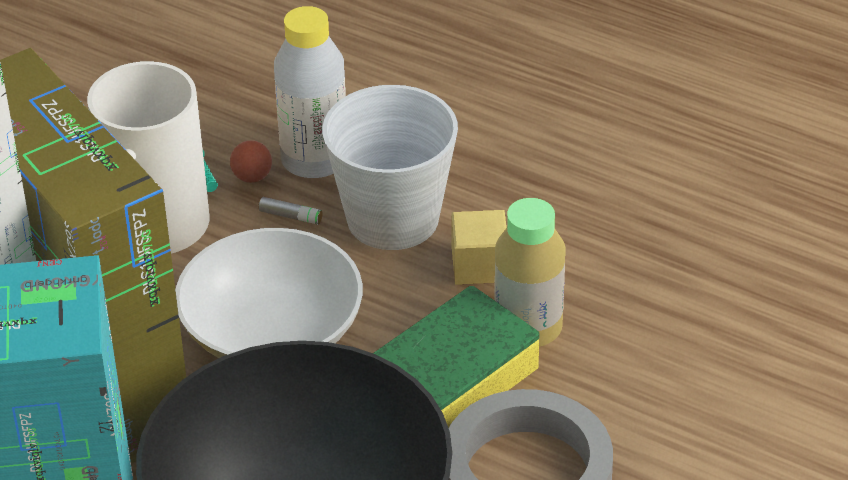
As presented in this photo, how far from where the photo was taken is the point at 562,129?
64.87 inches

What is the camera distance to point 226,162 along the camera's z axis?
1.63m

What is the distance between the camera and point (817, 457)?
4.640 feet

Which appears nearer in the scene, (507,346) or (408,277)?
(507,346)

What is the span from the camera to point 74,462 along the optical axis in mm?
1239

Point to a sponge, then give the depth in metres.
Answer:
(466, 351), 1.439 metres

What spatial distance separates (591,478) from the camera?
1.37m

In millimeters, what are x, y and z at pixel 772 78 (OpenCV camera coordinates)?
(259, -120, 1687)

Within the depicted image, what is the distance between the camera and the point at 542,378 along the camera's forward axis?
1.47 meters

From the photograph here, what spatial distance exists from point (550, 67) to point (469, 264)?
0.24m

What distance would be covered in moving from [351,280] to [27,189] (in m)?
0.27

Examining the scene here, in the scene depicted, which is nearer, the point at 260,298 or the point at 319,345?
the point at 319,345

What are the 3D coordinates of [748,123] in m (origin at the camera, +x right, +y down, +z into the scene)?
(0.236, -0.085, 1.650)

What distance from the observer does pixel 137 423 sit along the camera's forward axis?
1399 millimetres

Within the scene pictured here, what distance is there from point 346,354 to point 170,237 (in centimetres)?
22.0

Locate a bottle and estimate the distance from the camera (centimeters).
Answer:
(306,90), 155.8 centimeters

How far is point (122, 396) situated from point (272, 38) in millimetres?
438

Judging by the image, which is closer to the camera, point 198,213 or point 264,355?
point 264,355

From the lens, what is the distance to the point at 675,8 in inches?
68.93
